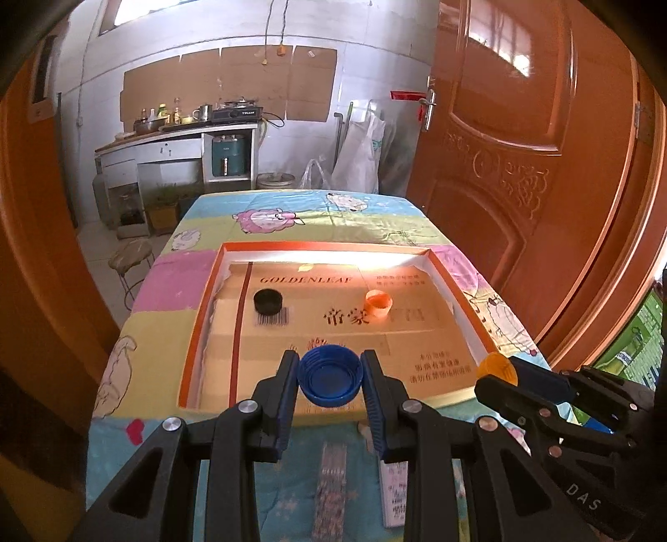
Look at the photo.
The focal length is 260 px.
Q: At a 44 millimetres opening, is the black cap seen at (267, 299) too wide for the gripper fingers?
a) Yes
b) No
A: b
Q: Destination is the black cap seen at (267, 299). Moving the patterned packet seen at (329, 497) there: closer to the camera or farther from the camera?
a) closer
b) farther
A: b
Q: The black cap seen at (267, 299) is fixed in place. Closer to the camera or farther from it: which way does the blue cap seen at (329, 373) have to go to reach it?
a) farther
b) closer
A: a
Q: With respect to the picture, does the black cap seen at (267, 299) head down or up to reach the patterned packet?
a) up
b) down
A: b
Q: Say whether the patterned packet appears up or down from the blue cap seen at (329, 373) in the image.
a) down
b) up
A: a
